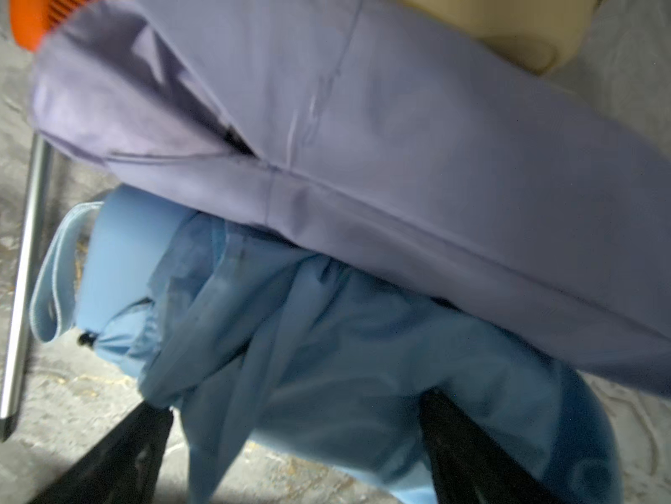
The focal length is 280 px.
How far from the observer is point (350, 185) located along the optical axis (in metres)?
0.074

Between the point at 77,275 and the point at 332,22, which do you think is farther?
the point at 77,275

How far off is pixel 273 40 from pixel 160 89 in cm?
2.9

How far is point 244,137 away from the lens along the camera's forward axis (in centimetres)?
6.7

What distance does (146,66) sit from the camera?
60 mm

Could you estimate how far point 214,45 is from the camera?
0.061 m

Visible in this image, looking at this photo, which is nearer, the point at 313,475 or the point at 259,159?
the point at 259,159

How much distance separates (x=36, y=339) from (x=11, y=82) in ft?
0.294

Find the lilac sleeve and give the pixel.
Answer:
[429, 153]

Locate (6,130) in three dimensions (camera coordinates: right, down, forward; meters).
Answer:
(-0.116, -0.040, 0.083)

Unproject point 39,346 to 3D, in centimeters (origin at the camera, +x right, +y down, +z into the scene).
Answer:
(-12.0, 3.6, 9.9)

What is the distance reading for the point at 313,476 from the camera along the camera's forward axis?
5.09 inches

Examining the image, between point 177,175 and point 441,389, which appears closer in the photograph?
point 177,175

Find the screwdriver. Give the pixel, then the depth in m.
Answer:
(29, 261), 0.091 m

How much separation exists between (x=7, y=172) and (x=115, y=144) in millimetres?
69

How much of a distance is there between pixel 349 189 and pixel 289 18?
3.9 centimetres

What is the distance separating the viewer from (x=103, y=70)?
55mm

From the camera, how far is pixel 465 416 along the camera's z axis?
0.274 ft

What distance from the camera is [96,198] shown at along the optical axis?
9.2 cm

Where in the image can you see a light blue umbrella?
(342, 340)
